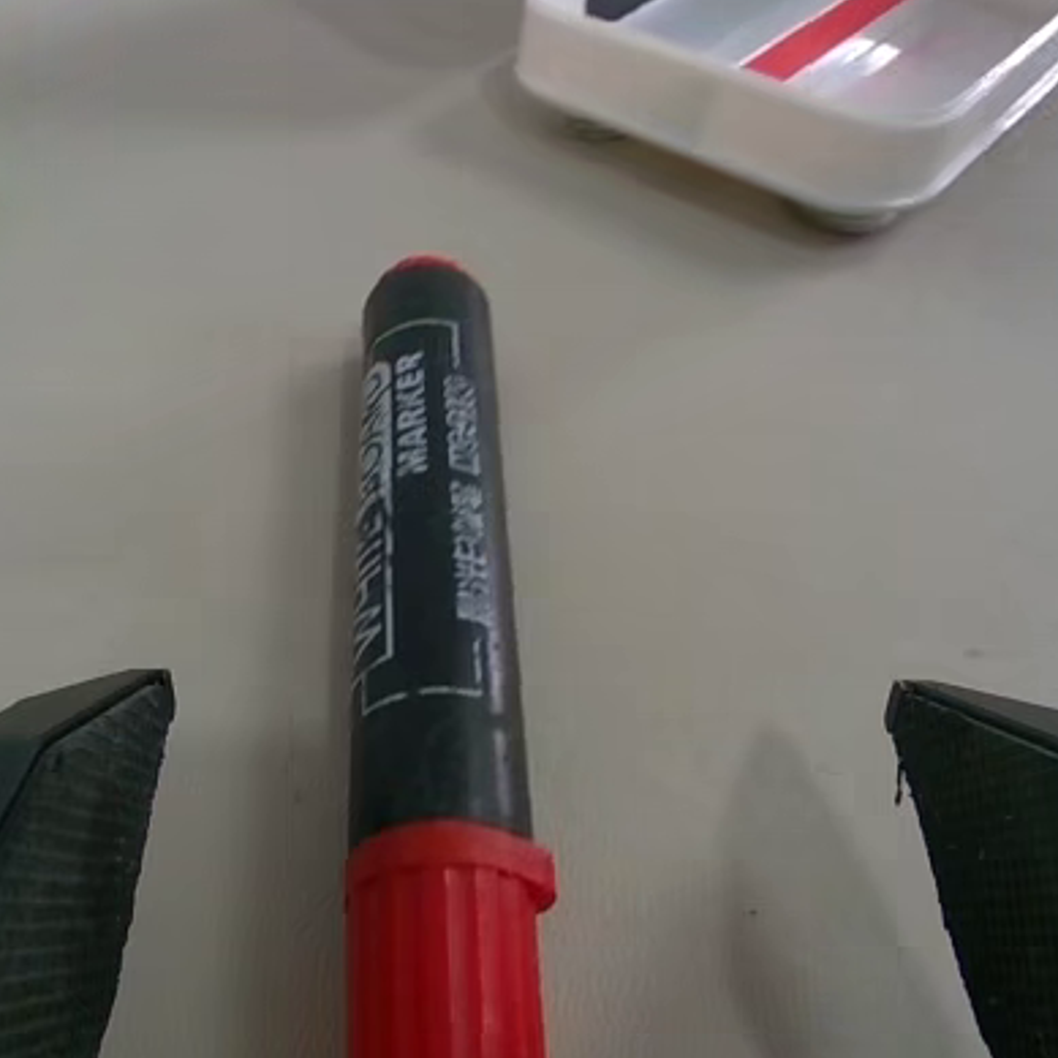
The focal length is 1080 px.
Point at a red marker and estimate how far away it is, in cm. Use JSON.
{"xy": [447, 871], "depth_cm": 9.6}
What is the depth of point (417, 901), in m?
0.09
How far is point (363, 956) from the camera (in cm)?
9.4
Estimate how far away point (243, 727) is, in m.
0.12
